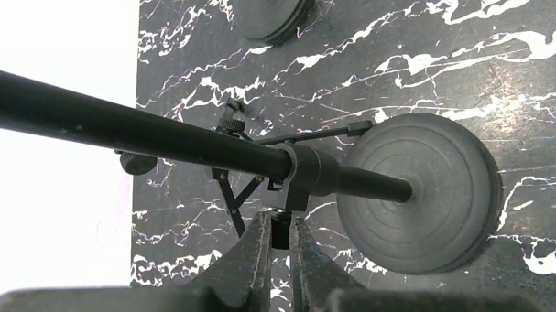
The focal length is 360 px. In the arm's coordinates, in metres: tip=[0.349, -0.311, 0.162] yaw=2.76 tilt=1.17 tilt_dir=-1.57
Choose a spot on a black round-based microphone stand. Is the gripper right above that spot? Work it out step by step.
Black round-based microphone stand: at (418, 188)
Going straight down, the gripper lands at: (408, 227)
Gap right in the picture ≈ 0.009 m
Gap up in the picture ≈ 0.027 m
Picture right, in the arm's axes = (cos(yaw), sin(yaw)) = (cos(2.76), sin(2.76)) = (-0.928, 0.372)
Picture up, in the arm's axes = (-sin(yaw), cos(yaw)) = (-0.372, -0.928)
Move = gap right × picture right + gap up × picture up = 0.009 × (-0.928, 0.372) + 0.027 × (-0.372, -0.928) = (-0.018, -0.022) m
New position = tip + move = (0.349, -0.311) + (-0.018, -0.022) = (0.331, -0.333) m
Length of the move = √((-0.018)² + (-0.022)²) = 0.028 m
Lined up (within 0.02 m)? 0.028 ≥ 0.02, so no
